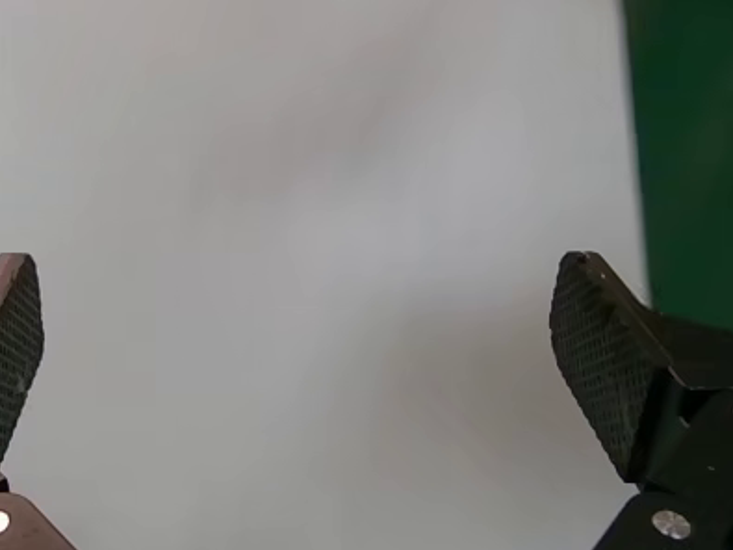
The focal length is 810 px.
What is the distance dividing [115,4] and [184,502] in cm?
42.4

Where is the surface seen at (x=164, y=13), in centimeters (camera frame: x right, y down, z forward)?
(-17.4, -22.6, 66.9)

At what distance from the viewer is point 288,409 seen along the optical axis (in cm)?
52.6

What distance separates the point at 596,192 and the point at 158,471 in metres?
0.41

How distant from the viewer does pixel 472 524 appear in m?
0.53

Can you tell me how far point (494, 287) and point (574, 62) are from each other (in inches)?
10.30

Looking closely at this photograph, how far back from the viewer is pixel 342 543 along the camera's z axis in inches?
19.54

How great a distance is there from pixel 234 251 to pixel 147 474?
0.17 metres

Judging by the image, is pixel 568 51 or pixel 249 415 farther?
pixel 568 51

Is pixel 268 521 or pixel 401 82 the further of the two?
pixel 401 82

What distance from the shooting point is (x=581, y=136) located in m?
0.71

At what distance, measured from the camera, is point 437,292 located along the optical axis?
23.59 inches

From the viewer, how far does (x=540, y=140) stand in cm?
69.6

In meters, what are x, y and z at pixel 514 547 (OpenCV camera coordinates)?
(0.088, 0.167, 0.526)

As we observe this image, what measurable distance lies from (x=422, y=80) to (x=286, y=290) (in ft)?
0.81

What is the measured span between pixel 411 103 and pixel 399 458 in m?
0.30

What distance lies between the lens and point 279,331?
551 mm

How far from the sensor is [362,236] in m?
0.61

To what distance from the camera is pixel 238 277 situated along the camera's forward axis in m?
0.56

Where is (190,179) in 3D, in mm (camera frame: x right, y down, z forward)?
(-133, -72, 591)
